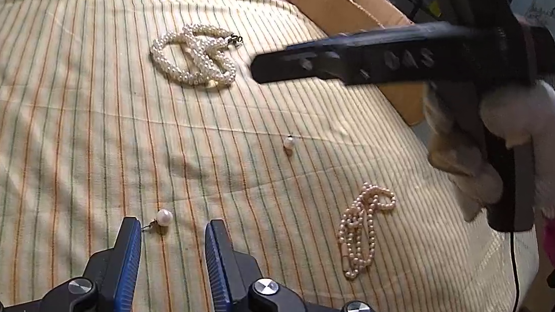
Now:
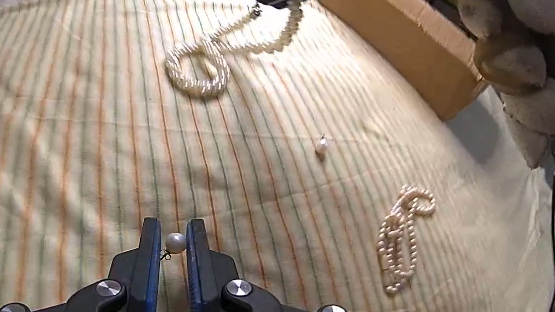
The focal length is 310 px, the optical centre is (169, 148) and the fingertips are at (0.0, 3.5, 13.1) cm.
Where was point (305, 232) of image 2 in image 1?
[270, 218]
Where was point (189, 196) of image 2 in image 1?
[168, 182]
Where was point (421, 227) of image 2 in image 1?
[380, 221]
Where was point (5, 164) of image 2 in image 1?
[2, 146]
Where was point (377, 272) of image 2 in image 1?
[337, 257]
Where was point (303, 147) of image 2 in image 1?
[272, 143]
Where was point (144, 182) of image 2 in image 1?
[128, 167]
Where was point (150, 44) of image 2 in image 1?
[136, 42]
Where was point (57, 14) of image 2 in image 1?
[49, 7]
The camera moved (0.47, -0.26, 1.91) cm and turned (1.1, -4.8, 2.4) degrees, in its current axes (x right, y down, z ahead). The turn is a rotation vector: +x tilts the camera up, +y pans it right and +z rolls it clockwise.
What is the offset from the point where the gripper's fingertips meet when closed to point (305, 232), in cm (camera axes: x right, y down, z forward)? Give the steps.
Match in image 1: (270, 218)
Lens distortion: too large to triangulate
Depth by eye ≈ 14.6 cm
Right of the camera ≈ 7.0 cm
Down from the camera ≈ 4.4 cm
Offset = (right, down, depth) − fingertips = (7.0, 4.4, 14.6) − (0.0, 3.5, 13.1) = (7.0, 0.9, 1.5) cm
Is that point where the fingertips would close? no
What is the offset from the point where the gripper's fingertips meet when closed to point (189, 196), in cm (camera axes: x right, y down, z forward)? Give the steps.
Match in image 1: (168, 182)
Lens distortion: small
Corrected for the turn = (168, 182) rotated by (-1.1, 4.8, -2.4) degrees = (196, 188)
Disparity in y = 188 − 196 = -8 px, too small to triangulate
Depth by eye ≈ 15.2 cm
Right of the camera = (x − centre x) × depth / focal length = (189 − 169) × 15.2 / 310 = 1.0 cm
Down from the camera = (y − centre y) × depth / focal length = (196 − 148) × 15.2 / 310 = 2.4 cm
Offset = (right, down, depth) − fingertips = (1.0, 2.4, 15.2) − (0.0, 3.5, 13.1) = (1.0, -1.1, 2.1) cm
Is that point where the fingertips would close? no
